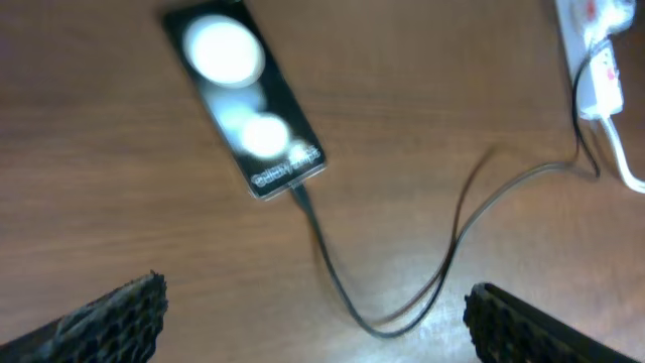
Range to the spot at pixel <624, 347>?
~40.3 centimetres.
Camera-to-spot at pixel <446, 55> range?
~36.0 centimetres.
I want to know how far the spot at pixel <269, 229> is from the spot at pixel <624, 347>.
~47.0 centimetres.
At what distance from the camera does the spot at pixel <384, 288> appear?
~29.2 centimetres.
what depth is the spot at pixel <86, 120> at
~22.6 centimetres.
